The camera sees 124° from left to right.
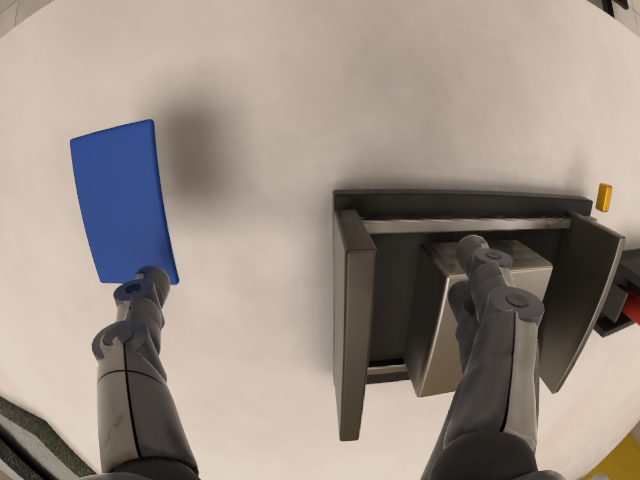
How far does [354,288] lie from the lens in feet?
0.45

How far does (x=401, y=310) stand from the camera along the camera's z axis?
0.728 feet

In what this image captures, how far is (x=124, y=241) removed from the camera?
13.9 centimetres

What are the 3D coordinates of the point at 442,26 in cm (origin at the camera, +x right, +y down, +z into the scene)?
(8.8, -15.3, 16.0)

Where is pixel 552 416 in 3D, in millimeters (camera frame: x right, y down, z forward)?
(437, 332, 360)

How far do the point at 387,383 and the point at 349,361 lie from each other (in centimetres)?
16.0

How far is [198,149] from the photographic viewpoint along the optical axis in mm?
190

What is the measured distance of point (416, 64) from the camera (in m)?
0.17

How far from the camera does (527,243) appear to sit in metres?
0.20

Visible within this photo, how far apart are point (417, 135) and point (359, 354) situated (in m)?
0.15

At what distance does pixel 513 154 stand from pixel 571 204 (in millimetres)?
76

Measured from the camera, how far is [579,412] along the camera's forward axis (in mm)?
380

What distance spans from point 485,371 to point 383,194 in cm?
15.1

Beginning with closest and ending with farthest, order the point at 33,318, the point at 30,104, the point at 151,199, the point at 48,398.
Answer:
1. the point at 151,199
2. the point at 30,104
3. the point at 33,318
4. the point at 48,398

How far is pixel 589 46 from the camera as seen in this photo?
0.500 ft

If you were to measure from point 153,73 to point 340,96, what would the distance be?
13.8 cm

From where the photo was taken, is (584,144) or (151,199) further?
(584,144)

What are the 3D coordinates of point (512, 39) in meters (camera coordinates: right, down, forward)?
(0.153, -0.159, 0.160)

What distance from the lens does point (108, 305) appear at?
23.7cm

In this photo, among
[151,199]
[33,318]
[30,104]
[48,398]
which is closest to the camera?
[151,199]

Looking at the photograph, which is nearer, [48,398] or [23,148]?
[23,148]

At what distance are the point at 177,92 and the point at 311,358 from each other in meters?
0.25

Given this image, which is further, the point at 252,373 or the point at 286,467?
the point at 286,467
